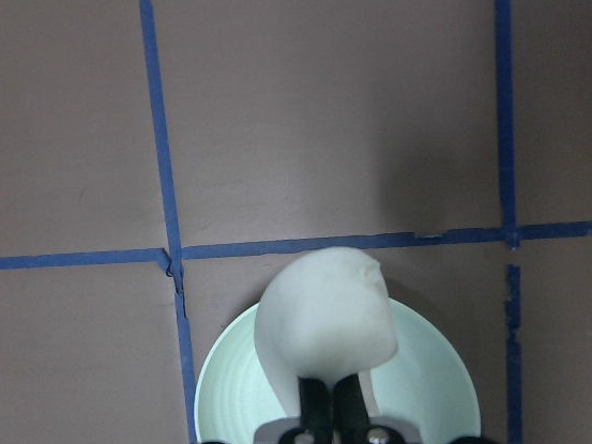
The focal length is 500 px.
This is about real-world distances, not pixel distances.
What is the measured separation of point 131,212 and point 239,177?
0.293ft

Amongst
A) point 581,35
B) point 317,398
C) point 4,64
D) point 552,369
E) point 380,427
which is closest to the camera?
point 380,427

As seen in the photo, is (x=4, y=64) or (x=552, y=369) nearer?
(x=552, y=369)

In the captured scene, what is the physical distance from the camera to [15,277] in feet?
1.30

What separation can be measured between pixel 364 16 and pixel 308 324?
24.6cm

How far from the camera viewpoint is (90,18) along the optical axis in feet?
1.18

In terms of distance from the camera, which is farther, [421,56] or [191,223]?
[191,223]

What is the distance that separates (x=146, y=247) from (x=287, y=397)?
246 millimetres

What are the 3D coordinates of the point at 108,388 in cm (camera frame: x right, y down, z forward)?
(-15.2, 13.5, 39.9)

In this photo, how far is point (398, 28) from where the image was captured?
1.090 feet

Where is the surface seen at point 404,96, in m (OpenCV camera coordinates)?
(0.073, -0.085, 0.338)

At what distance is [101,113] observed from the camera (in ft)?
1.21

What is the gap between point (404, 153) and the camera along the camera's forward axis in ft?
1.12

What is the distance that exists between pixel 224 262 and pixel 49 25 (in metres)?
0.22

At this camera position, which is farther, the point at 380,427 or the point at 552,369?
the point at 552,369

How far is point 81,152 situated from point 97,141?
0.052ft

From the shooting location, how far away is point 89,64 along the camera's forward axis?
0.37 m

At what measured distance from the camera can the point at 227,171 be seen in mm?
362

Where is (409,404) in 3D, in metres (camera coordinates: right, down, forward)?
(0.082, 0.133, 0.362)

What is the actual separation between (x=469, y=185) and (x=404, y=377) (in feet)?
0.47

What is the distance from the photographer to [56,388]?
1.332 ft

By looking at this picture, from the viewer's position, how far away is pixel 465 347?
355 mm

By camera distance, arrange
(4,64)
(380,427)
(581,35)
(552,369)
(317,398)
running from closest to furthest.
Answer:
(380,427) < (317,398) < (581,35) < (552,369) < (4,64)
